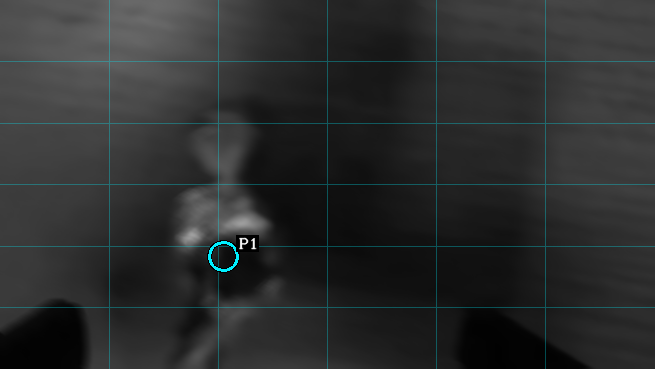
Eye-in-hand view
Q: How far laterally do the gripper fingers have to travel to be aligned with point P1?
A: 1.0 cm to the left.
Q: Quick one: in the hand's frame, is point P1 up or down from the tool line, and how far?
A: 1.3 cm up.
